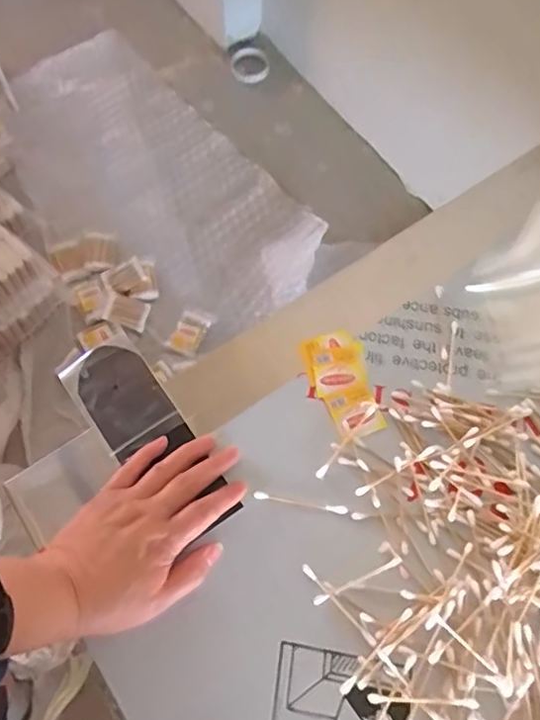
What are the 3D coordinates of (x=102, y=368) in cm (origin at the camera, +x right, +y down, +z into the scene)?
(-14.2, 0.7, 48.5)

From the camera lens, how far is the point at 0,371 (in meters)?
0.934

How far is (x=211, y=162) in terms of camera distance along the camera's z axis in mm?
1140

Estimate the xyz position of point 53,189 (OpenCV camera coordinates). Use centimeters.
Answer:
(-37.8, -29.8, 99.1)

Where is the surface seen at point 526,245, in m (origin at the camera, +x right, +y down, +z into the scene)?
(0.231, -0.103, 0.520)

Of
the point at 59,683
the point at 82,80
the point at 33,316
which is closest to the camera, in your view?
the point at 59,683

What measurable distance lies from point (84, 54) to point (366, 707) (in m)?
1.337

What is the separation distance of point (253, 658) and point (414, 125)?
102.3cm

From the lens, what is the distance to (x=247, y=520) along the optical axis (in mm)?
443

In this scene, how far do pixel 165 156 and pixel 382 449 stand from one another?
0.874m

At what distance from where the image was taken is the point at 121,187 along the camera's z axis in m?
1.035

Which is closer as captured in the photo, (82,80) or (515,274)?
(515,274)

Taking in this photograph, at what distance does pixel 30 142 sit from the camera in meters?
1.174

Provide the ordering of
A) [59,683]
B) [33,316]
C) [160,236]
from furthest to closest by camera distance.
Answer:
[160,236], [33,316], [59,683]

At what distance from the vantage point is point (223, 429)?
1.537ft

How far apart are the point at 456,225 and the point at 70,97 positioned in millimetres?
973

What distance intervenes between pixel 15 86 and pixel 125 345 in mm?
913

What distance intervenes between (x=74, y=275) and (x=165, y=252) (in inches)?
7.04

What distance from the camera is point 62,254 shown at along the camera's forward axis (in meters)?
1.058

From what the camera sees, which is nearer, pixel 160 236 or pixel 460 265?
pixel 460 265

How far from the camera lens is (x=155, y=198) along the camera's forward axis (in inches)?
41.98

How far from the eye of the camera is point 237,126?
117.4 centimetres

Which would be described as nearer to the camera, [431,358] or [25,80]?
[431,358]
